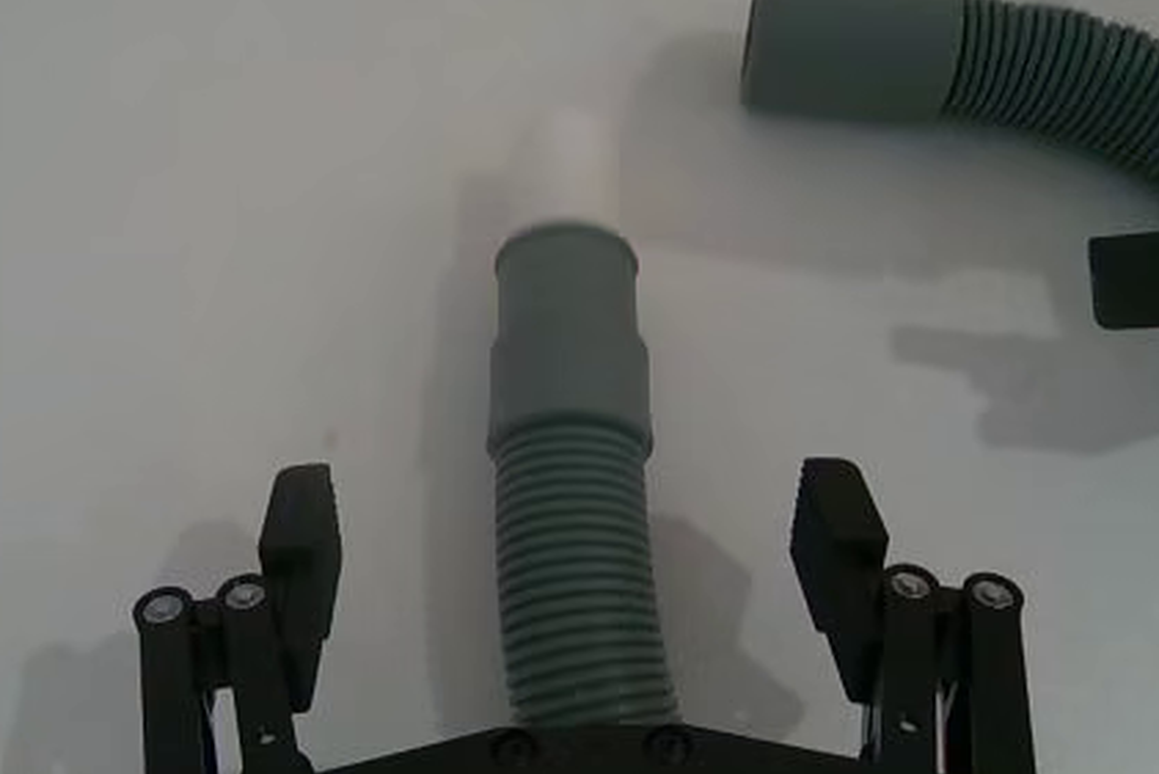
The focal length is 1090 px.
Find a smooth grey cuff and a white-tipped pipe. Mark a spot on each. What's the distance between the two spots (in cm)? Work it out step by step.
Smooth grey cuff: pixel (565, 329), depth ≈ 17.6 cm
White-tipped pipe: pixel (582, 604), depth ≈ 15.9 cm
Difference across the image ≈ 4.1 cm
Depth difference = 17.6 - 15.9 = 1.7 cm
Distance = √(difference across the image² + depth difference²) = √(4.1² + 1.7²) = 4.4 cm
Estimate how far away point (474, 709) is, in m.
0.18
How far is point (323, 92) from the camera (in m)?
0.23
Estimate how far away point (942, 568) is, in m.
0.19
